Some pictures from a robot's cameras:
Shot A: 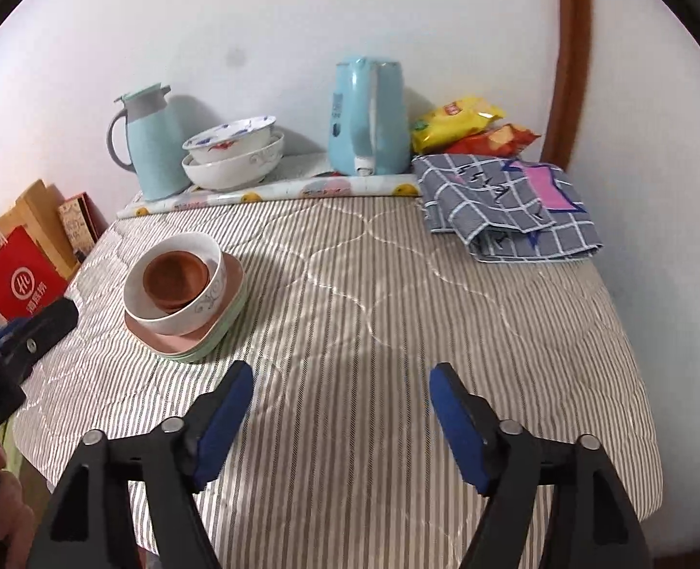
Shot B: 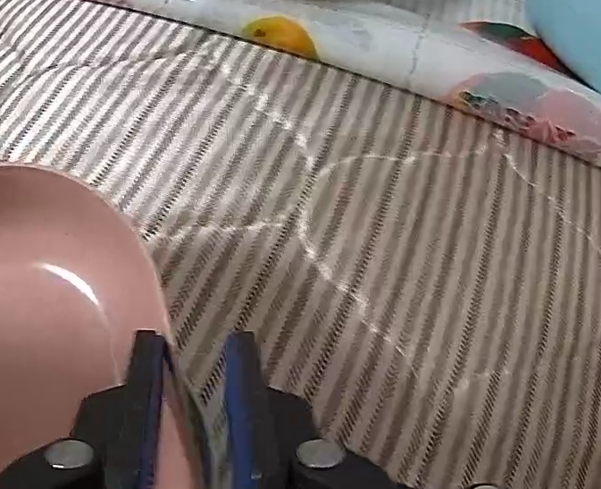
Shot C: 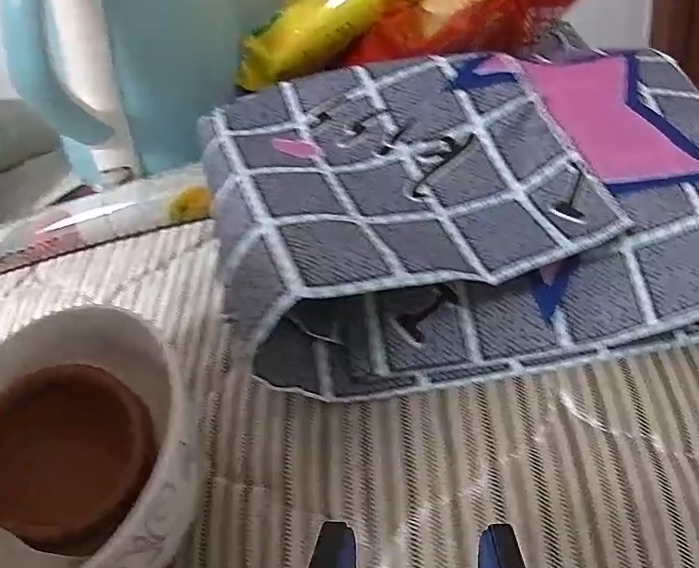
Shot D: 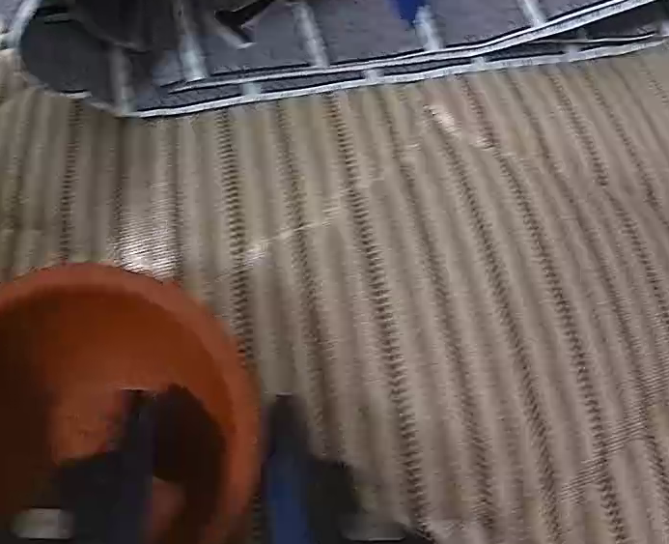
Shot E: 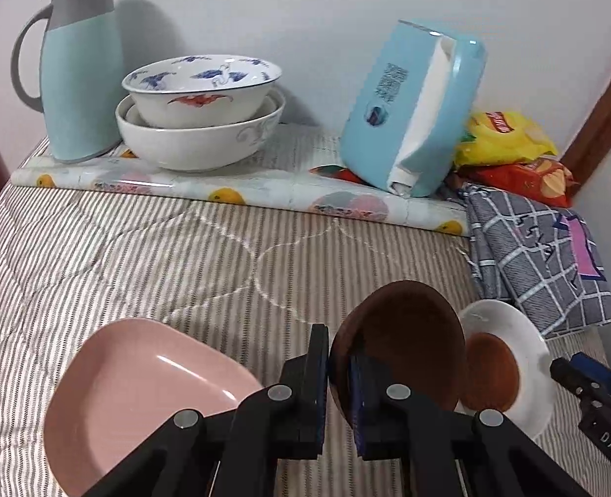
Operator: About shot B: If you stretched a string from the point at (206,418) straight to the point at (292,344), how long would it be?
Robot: 39 mm.
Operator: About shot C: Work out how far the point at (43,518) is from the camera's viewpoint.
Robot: 168 mm.
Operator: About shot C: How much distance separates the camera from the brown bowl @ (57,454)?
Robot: 192 mm.
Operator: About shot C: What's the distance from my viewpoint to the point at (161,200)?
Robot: 333 mm.
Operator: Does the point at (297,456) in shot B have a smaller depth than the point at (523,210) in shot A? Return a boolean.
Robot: True
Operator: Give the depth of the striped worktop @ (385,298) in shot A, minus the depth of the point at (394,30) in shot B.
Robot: 83 mm.
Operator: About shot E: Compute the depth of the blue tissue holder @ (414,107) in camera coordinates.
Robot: 265 mm.
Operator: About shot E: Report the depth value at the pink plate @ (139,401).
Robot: 164 mm.
